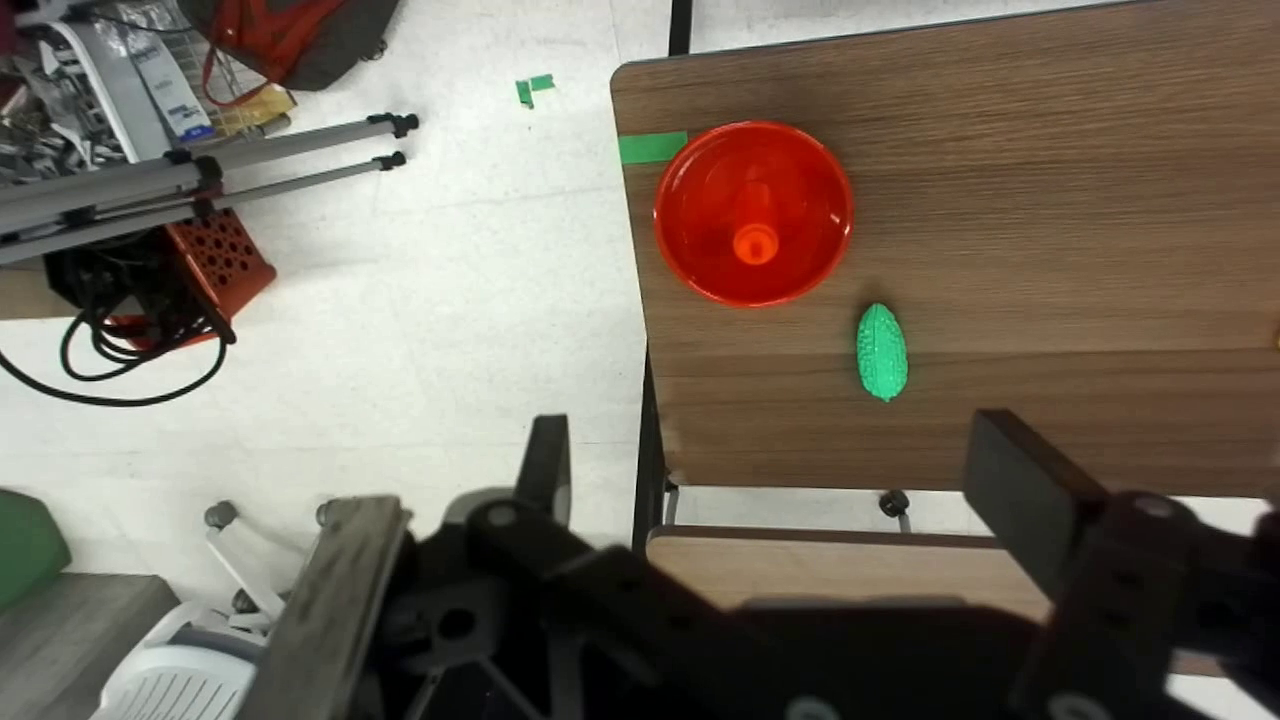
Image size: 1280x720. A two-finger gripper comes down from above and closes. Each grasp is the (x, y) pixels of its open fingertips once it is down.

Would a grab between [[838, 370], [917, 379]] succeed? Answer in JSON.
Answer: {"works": true}

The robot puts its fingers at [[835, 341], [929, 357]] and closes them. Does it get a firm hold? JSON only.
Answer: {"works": true}

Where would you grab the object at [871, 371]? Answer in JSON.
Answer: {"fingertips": [[845, 349], [916, 350]]}

